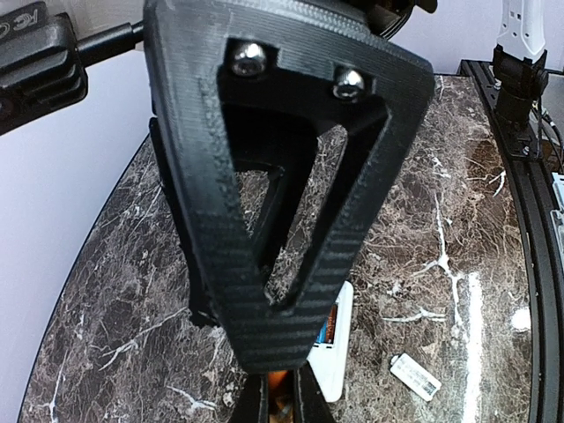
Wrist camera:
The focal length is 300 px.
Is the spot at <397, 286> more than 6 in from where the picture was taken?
Yes
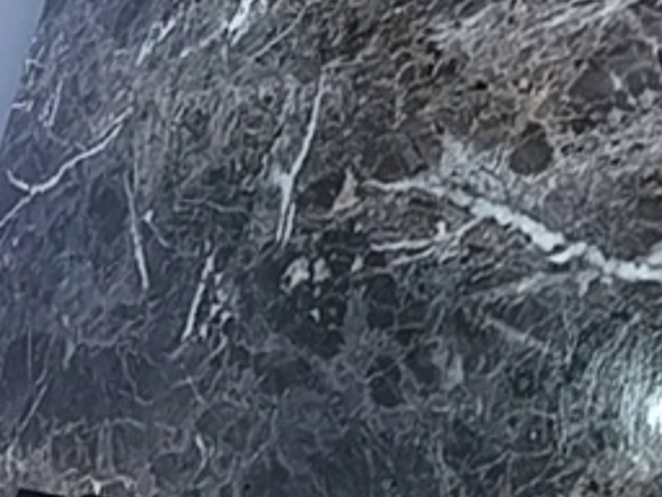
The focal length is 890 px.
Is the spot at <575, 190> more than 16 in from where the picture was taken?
No
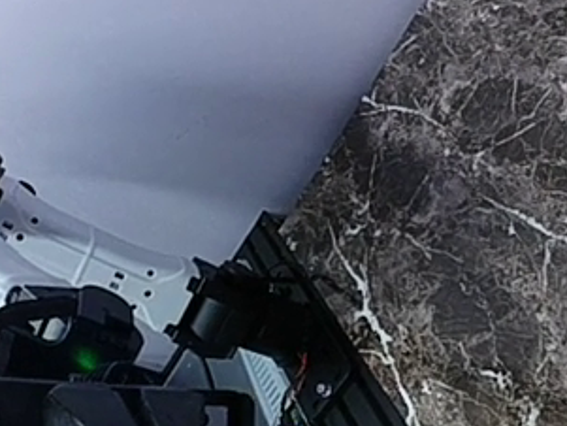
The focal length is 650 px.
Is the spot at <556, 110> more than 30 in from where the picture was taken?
No
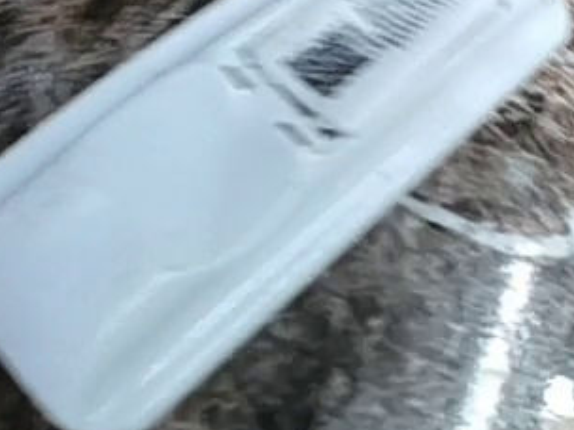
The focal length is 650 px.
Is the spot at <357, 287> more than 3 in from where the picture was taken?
Yes
